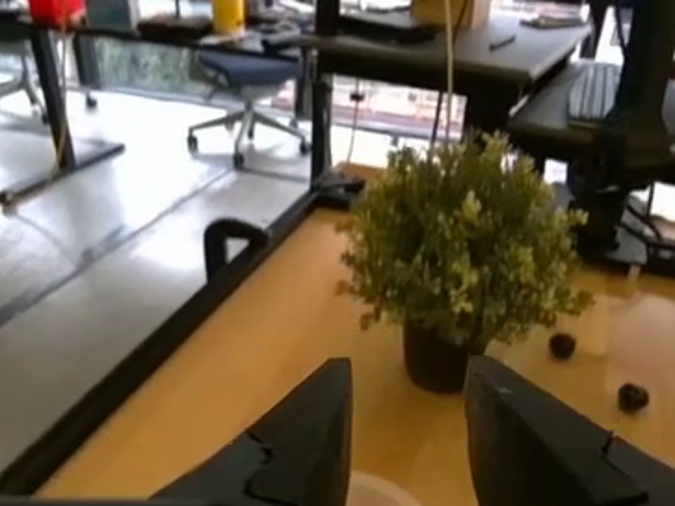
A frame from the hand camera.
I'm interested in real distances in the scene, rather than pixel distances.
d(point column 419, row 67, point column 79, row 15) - 5.4 feet
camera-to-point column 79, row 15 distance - 7.2 feet
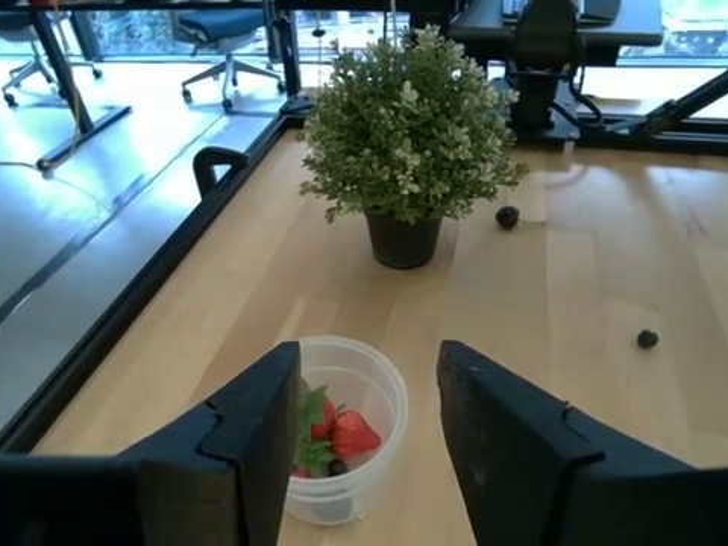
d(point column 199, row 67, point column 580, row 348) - 11.8 feet
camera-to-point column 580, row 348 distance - 1.4 feet
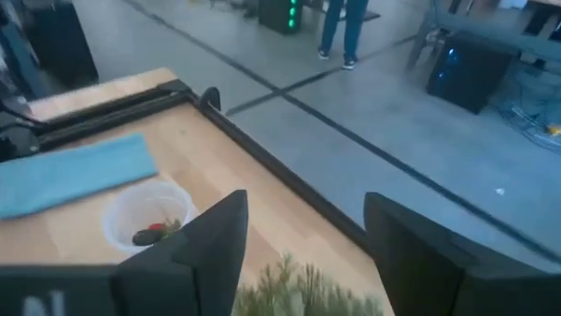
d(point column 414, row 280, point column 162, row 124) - 2.1 feet
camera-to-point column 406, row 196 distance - 5.6 feet
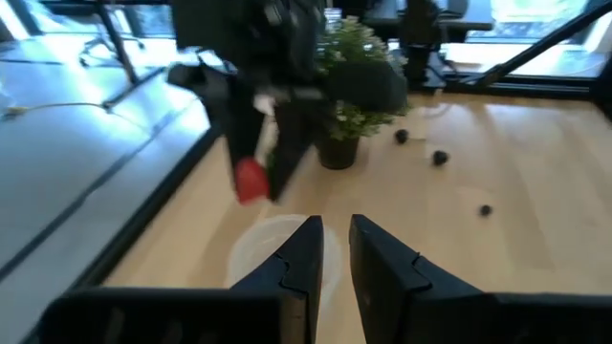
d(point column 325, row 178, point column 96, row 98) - 9.4 feet
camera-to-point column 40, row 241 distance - 4.9 feet
